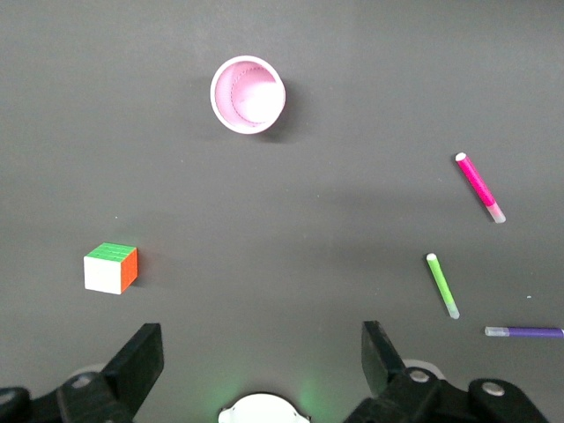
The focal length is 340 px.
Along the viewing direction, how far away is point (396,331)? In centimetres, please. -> 61.8
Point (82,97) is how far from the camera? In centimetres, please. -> 51.9
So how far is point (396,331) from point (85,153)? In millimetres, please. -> 614
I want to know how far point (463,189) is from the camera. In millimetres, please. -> 528
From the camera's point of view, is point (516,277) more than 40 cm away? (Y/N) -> Y.
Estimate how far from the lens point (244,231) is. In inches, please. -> 22.6
